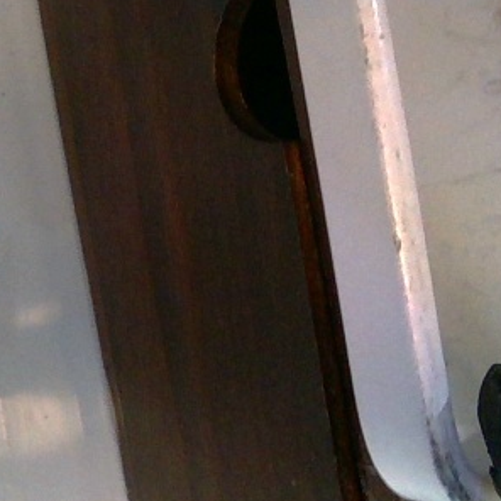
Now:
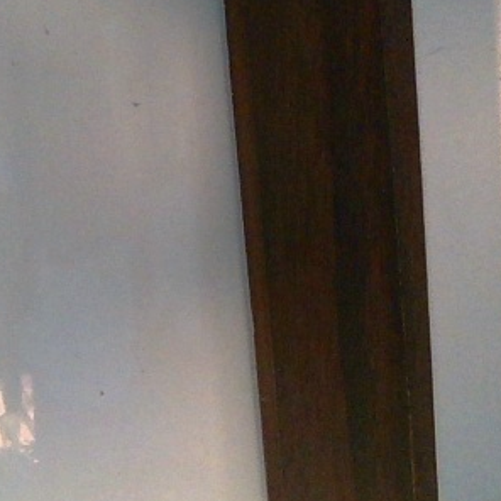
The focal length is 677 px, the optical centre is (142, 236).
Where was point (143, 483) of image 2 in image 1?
out of view
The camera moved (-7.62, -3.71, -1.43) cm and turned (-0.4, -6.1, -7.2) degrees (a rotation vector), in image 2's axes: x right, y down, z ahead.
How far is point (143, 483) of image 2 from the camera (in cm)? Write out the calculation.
Same point in image 1: out of view, so can't triangulate
Depth ≈ 23.4 cm
